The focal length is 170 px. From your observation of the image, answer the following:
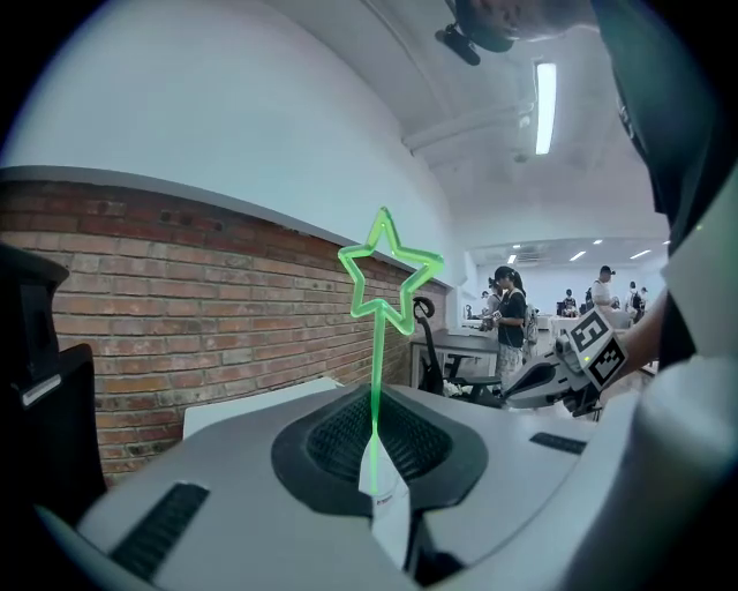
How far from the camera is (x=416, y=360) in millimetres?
1640

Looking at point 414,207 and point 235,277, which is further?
point 414,207

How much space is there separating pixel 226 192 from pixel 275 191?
0.579ft

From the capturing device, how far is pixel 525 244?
86.16 inches

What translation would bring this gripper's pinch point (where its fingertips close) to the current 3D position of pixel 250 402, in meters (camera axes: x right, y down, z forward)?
(-0.448, 0.329, 0.396)

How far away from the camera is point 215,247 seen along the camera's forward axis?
19.01 inches

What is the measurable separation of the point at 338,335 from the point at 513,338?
5.620ft

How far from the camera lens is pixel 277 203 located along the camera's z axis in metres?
0.545

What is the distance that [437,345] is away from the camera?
1.518m

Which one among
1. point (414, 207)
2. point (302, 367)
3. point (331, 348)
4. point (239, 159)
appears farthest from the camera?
point (414, 207)

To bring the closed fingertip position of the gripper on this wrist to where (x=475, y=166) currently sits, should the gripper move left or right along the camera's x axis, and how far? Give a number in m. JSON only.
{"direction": "right", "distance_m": 1.534}

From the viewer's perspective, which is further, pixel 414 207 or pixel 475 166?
pixel 475 166

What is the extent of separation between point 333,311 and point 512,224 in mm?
3042

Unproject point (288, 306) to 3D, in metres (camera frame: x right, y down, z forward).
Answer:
(-0.360, 0.039, 0.721)

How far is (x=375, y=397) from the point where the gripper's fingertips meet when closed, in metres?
0.016

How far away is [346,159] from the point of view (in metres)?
0.832

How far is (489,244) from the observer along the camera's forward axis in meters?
2.480

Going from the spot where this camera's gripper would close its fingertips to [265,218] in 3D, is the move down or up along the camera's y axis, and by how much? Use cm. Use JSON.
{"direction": "up", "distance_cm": 36.0}

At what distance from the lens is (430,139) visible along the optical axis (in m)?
1.399

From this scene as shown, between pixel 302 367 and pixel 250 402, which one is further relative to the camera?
pixel 302 367

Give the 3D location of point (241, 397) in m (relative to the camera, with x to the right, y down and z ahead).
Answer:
(-0.492, 0.381, 0.518)

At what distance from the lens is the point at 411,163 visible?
1.589 meters

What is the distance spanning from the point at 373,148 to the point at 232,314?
1.367m

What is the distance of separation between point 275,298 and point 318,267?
27.8 centimetres

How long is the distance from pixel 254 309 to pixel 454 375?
1.638 metres

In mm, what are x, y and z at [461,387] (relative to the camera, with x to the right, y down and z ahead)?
(682, 675, 1142)

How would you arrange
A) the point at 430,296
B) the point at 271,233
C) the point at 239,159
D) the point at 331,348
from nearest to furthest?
the point at 239,159 < the point at 271,233 < the point at 331,348 < the point at 430,296
